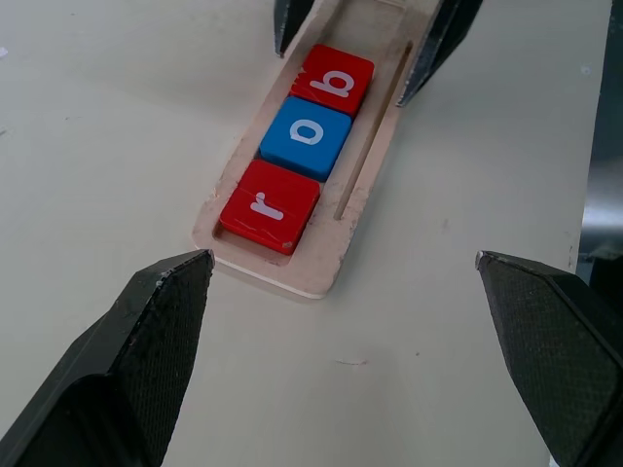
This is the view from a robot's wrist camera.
How wide is the blue block, so I know how far to open the claw?
Maybe 0.031 metres.
The wooden tray is how far from the camera?
I'd say 0.194 metres.
camera to the blue block distance pls
The blue block sits about 0.160 metres away.
Q: distance between the wooden tray near [382, 31] and the blue block near [304, 140]?
Around 0.082 metres.
